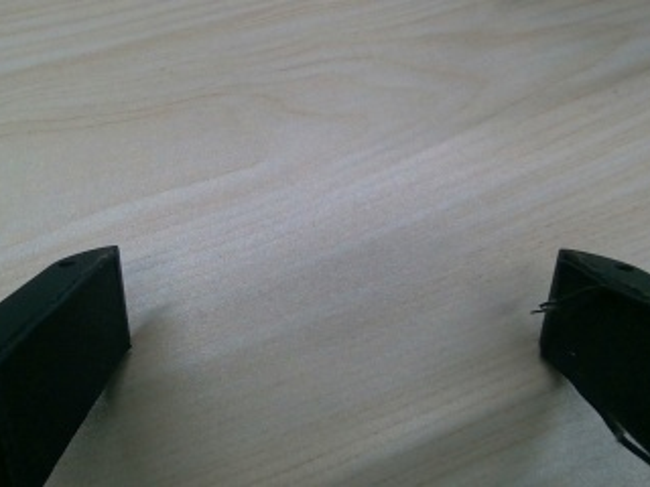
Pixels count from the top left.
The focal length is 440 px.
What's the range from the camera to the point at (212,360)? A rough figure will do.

10 cm

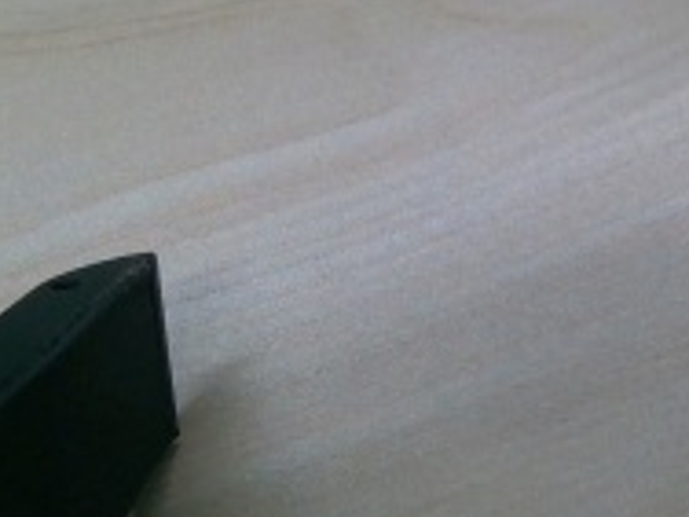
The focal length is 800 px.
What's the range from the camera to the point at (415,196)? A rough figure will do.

11 cm

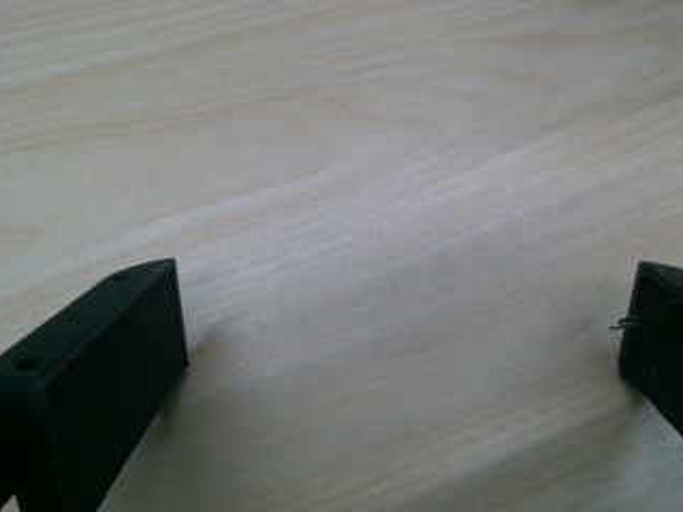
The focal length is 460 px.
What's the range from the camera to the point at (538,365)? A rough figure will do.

10 cm

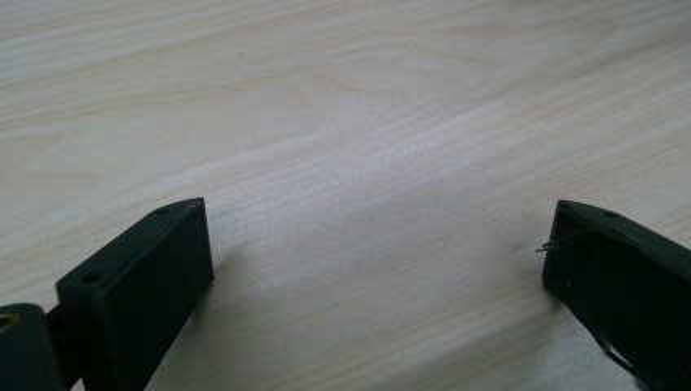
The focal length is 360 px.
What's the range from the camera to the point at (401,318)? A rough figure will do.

9 cm

